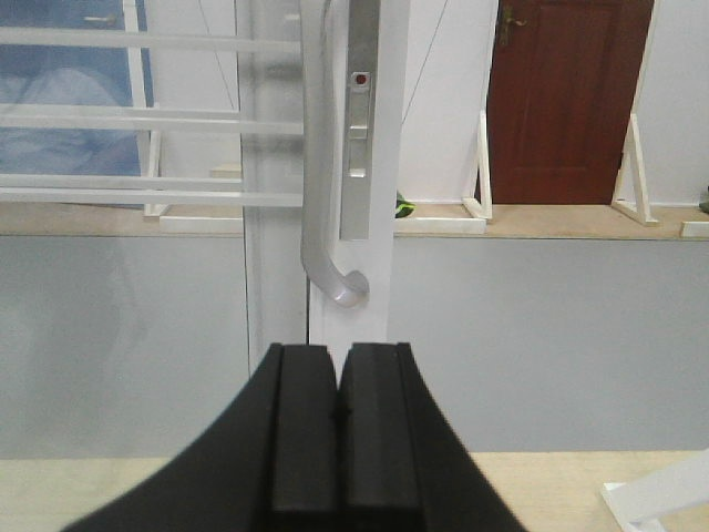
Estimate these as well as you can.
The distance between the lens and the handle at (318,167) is 46cm.
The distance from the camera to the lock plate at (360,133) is 49cm.
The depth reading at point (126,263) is 55cm.
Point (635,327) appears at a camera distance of 200cm.
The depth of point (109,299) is 57cm.
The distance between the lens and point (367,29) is 45cm.
